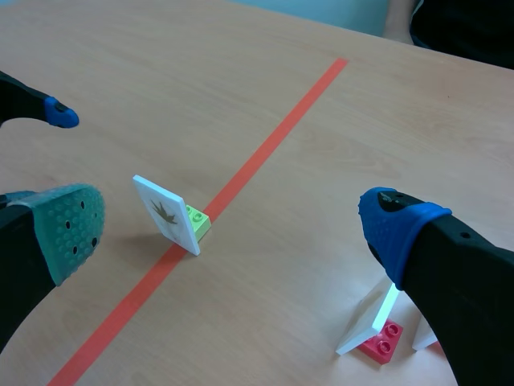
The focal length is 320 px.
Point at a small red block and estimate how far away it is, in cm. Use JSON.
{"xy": [379, 347], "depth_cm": 25.7}
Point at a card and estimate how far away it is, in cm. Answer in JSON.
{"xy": [165, 205], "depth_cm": 28.4}
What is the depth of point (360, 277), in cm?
31.9
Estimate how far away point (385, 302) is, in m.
0.185
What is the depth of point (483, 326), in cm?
6.7
